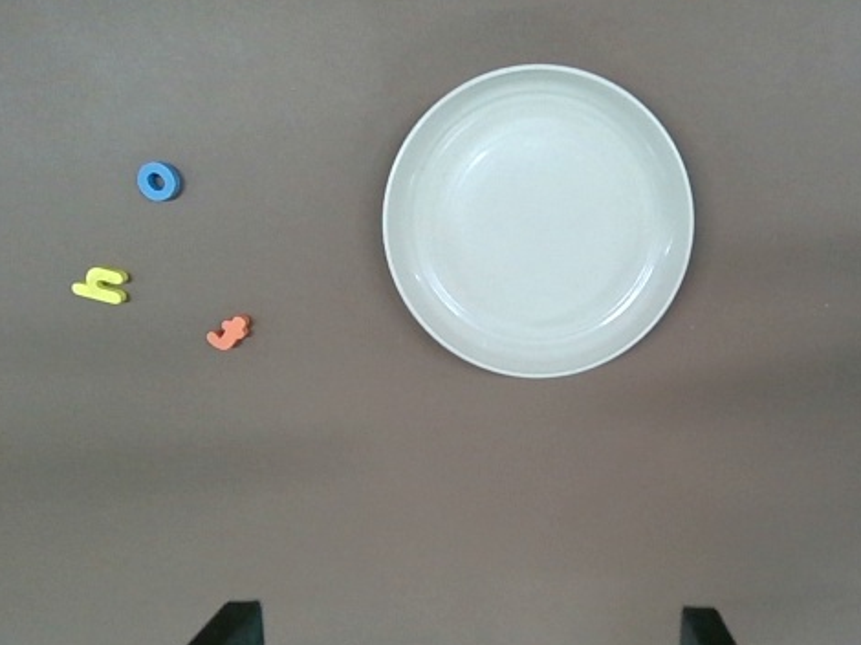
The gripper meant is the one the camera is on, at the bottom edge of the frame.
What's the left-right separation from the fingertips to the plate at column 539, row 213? 2.3 centimeters to the right
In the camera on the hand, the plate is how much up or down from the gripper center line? 12.3 centimeters up
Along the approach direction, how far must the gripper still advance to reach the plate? 32.0 centimeters
